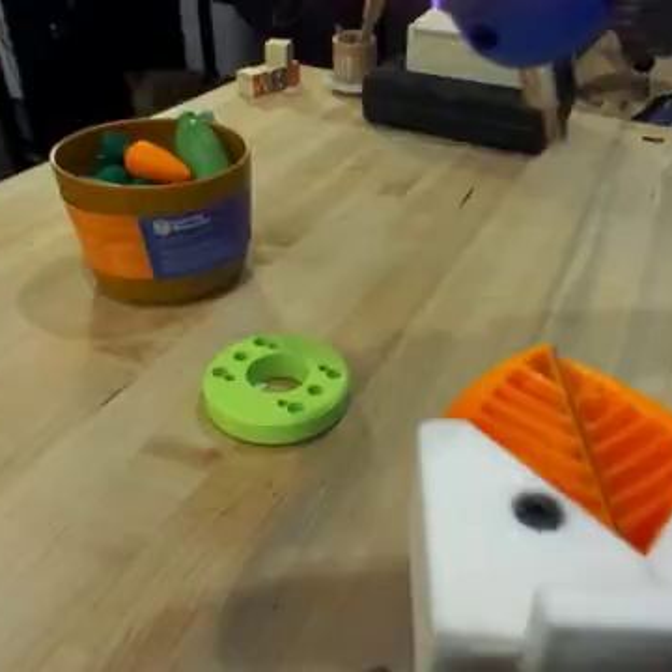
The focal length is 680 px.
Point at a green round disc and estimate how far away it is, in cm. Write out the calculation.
Position in the image: (277, 376)
Opposite edges: (204, 389), (348, 389)
Apparent size = 348 - 204 = 144 px
True size: about 8.5 cm
Depth = focal length * true size / apparent size = 680 * 8.5 / 144 = 40.1 cm
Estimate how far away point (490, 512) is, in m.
0.109
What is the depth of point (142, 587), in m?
0.319
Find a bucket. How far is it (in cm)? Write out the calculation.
Position in the image: (161, 232)
Opposite edges: (68, 211), (249, 211)
Apparent size = 249 - 68 = 181 px
True size: about 12.2 cm
Depth = focal length * true size / apparent size = 680 * 12.2 / 181 = 45.8 cm
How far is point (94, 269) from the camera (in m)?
0.502
